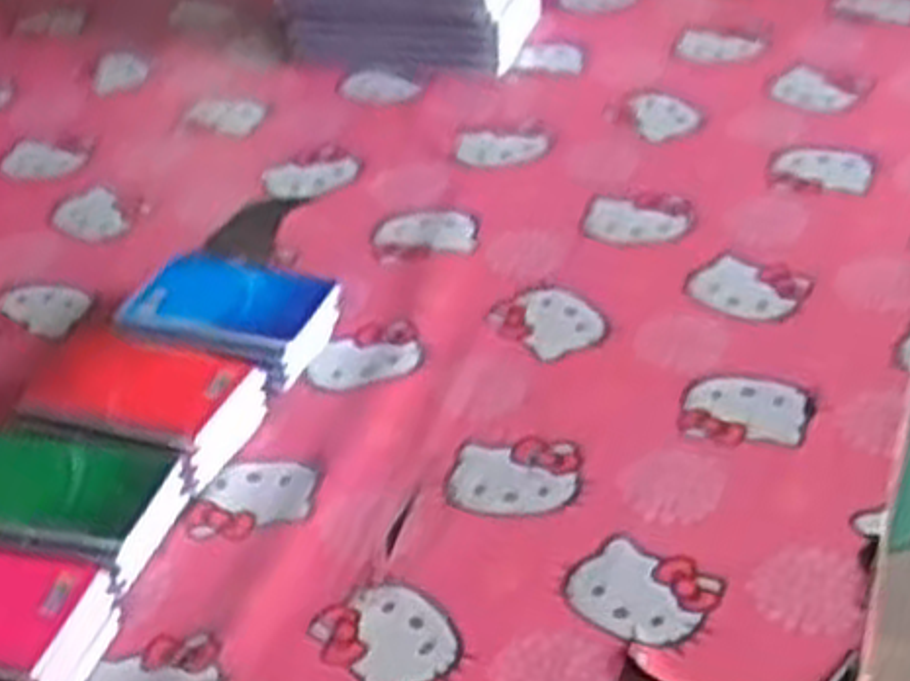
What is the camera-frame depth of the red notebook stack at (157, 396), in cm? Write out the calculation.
Edge pixels: (54, 353), (253, 437)
Physical size across the line of sight: about 13.4 cm
Size in the image = sqrt((253 - 54)^2 + (437 - 353)^2) = 216 px
Focal length: about 1520 px
Distance from the camera = focal length * physical size / size in the image = 1520 * 13.4 / 216 = 94.3 cm
